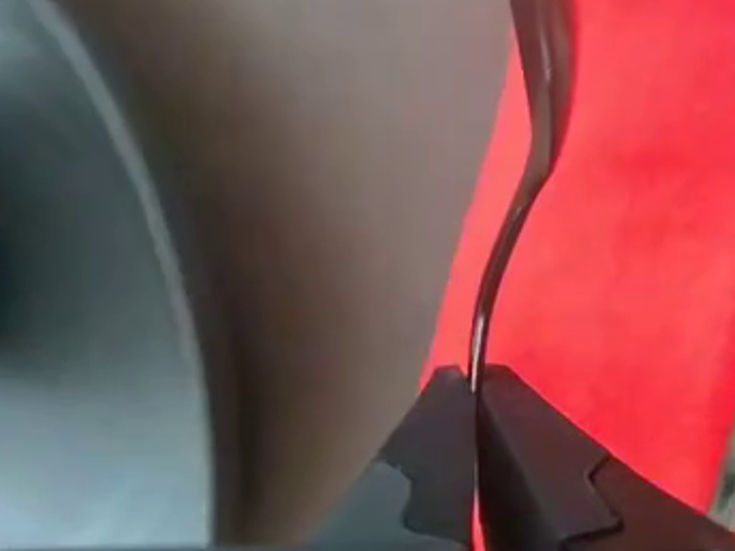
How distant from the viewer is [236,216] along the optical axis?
17.1 cm

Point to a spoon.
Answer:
(541, 118)

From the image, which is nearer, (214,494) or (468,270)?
(468,270)

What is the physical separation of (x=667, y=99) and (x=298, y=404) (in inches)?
4.26

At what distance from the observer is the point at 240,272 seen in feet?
0.570

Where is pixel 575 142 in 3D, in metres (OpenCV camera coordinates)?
(0.039, -0.025, 0.126)

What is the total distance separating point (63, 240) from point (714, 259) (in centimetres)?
15.8

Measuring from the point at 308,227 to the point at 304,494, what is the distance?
0.223ft

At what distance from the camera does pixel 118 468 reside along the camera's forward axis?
198 millimetres

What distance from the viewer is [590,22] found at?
0.401ft

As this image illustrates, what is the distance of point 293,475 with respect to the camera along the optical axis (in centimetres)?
17.6

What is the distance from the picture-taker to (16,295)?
198mm

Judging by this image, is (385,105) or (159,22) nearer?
(385,105)

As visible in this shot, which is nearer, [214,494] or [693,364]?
[693,364]

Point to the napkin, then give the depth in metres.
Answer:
(676,221), 0.119 metres

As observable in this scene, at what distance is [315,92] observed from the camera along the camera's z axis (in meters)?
0.155

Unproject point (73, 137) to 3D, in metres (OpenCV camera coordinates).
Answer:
(-0.073, -0.034, 0.178)

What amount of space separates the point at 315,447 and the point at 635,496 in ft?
0.386

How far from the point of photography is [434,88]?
0.466 ft
